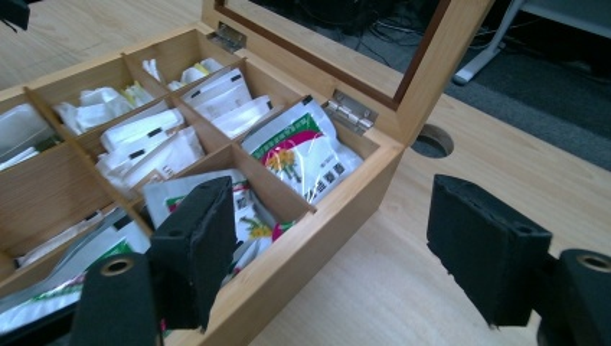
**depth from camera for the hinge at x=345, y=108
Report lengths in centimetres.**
Looks like 22.5 centimetres.

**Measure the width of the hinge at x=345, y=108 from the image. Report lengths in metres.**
roughly 0.019 metres

